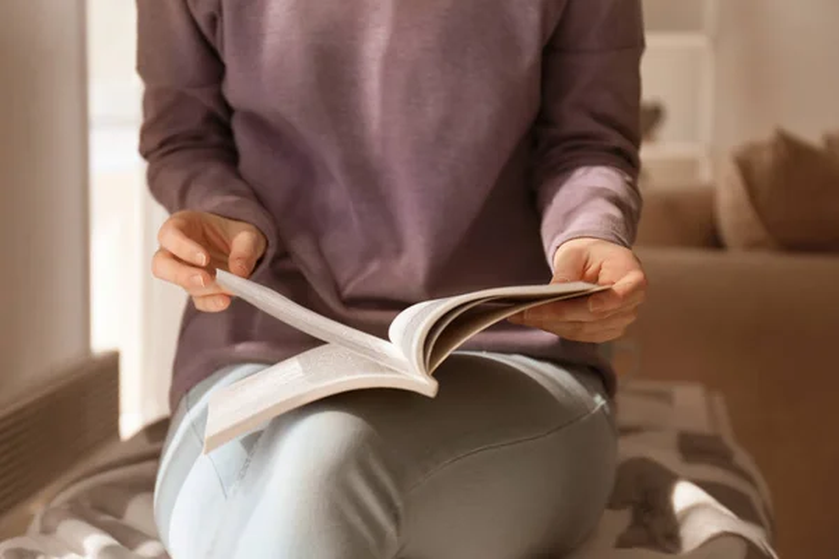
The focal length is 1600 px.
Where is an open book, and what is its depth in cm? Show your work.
Pixel: (361, 351)
Opposite edges: (210, 398), (604, 287)
Span in the image = sqrt((604 - 210)**2 + (398 - 287)**2) = 409 px
Physical span ~ 30.0 cm
Depth = focal length * physical span / span in the image = 1600 * 30.0 / 409 = 117.4 cm
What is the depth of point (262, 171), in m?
1.545
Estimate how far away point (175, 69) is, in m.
1.563
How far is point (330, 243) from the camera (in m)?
1.512
